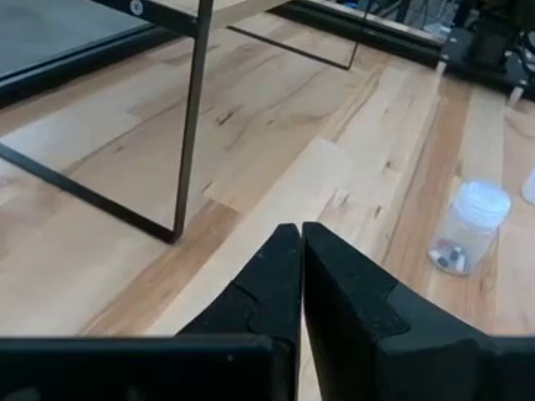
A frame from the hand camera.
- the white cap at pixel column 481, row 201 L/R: Right.
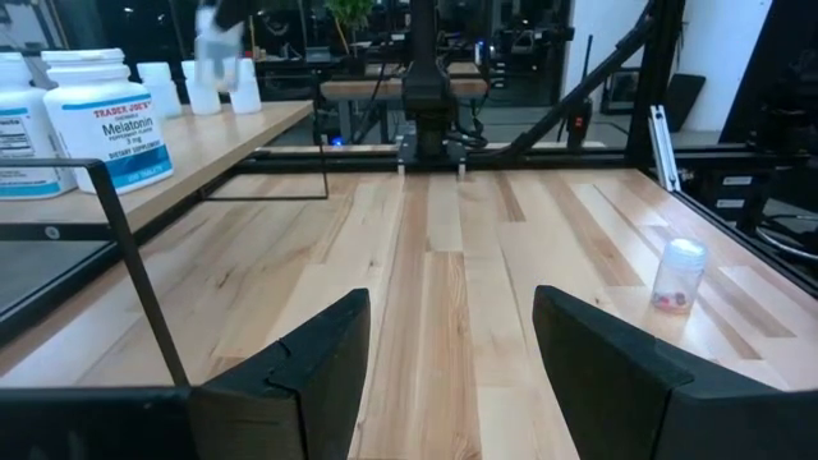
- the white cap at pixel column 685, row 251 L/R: Right.
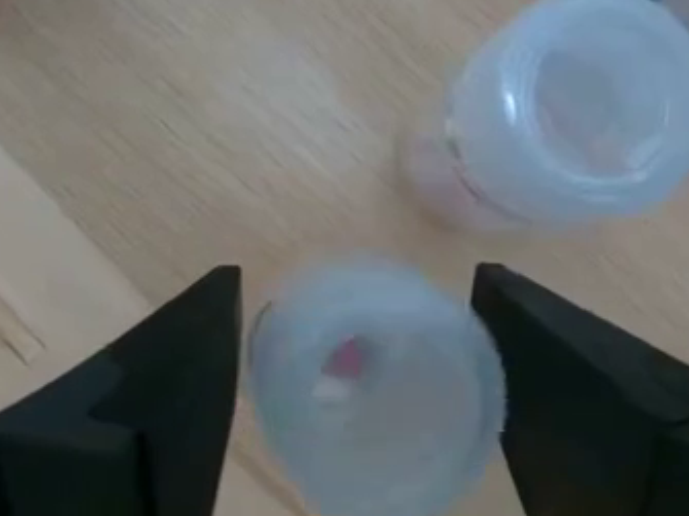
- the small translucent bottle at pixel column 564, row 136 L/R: Right.
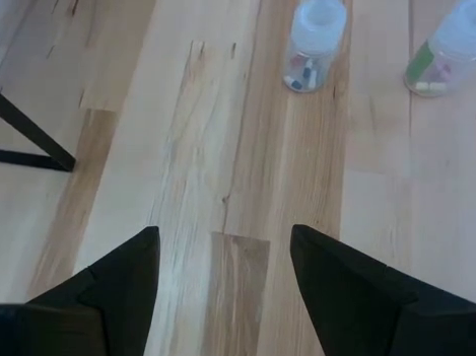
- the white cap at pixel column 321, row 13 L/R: Right.
